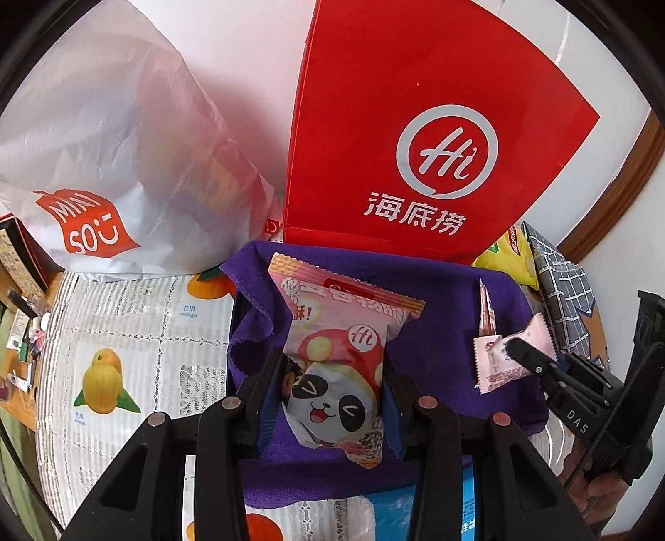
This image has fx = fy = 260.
The purple cloth at column 441, row 300 is how far from the spot at pixel column 541, row 273?
[A] 82 centimeters [B] 43 centimeters [C] 22 centimeters [D] 158 centimeters
[C] 22 centimeters
Depth of the spot at pixel column 423, row 170 from the viewer?
[A] 17 centimeters [B] 8 centimeters [C] 37 centimeters
[A] 17 centimeters
Any idea how far the spot at pixel column 349, row 284 is from the panda-print snack packet at column 333, row 366?
[A] 4 centimeters [B] 7 centimeters [C] 1 centimeter [D] 2 centimeters
[A] 4 centimeters
Based on this photo, what's the distance between the spot at pixel column 470, row 439 and the spot at pixel column 481, row 226?
[A] 78 centimeters [B] 21 centimeters [C] 33 centimeters [D] 51 centimeters
[B] 21 centimeters
Which is nearer to the camera, would you say: the panda-print snack packet at column 333, row 366 or the purple cloth at column 441, row 300?
[A] the purple cloth [B] the panda-print snack packet
[B] the panda-print snack packet
Could you work out the distance between the spot at pixel column 180, row 314 and the spot at pixel column 423, row 170?
[A] 14 centimeters [B] 42 centimeters [C] 8 centimeters [D] 24 centimeters
[D] 24 centimeters
